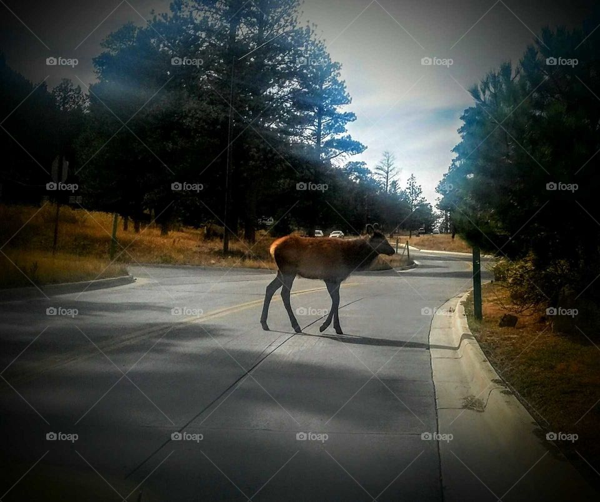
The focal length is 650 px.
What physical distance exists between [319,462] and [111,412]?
7.07 ft

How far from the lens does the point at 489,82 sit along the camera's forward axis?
11.5m

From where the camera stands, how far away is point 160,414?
6027mm

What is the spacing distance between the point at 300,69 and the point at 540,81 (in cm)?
2787

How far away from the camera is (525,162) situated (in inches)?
381

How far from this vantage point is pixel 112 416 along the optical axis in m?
5.90

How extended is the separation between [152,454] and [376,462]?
5.58 feet

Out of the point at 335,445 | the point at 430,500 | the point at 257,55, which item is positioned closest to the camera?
the point at 430,500

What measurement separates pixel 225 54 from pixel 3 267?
2353 cm

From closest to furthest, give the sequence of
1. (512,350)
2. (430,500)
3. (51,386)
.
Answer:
(430,500) → (51,386) → (512,350)

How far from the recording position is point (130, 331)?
10672 millimetres

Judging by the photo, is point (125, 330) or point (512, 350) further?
point (125, 330)

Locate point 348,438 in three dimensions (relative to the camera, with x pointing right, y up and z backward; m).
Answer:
(0.41, -1.58, -5.51)

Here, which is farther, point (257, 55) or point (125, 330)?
point (257, 55)

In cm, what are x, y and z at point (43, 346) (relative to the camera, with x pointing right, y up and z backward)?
(-355, -132, -906)

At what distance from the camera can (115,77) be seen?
47.8m

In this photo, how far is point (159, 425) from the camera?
5695 mm

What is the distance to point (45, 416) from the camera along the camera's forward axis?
230 inches

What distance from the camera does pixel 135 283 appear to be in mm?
20703

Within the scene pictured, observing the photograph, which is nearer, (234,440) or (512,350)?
(234,440)

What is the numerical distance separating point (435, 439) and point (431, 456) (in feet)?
1.47

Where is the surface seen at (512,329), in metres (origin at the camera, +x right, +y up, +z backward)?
(3.51, -1.29, -10.80)

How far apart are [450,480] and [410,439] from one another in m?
0.90
